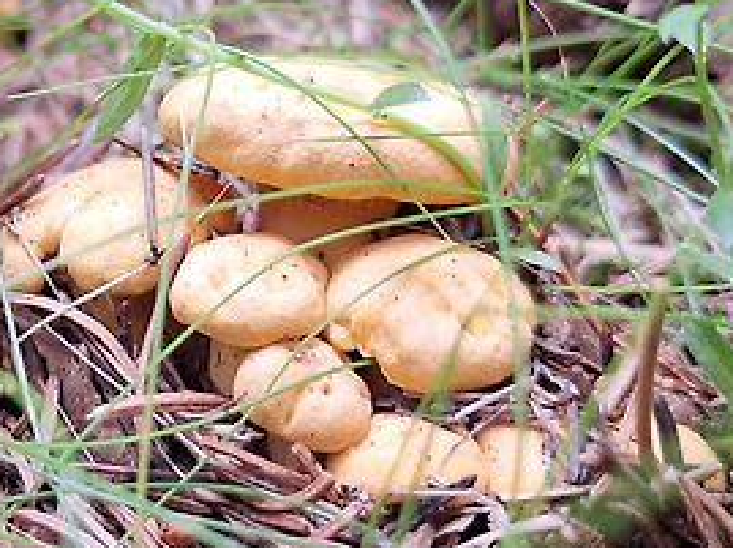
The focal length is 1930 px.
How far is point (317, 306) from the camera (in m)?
0.256
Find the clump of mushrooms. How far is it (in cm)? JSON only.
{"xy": [322, 265], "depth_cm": 26.4}
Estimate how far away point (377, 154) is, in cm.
25.3
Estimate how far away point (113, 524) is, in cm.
25.7
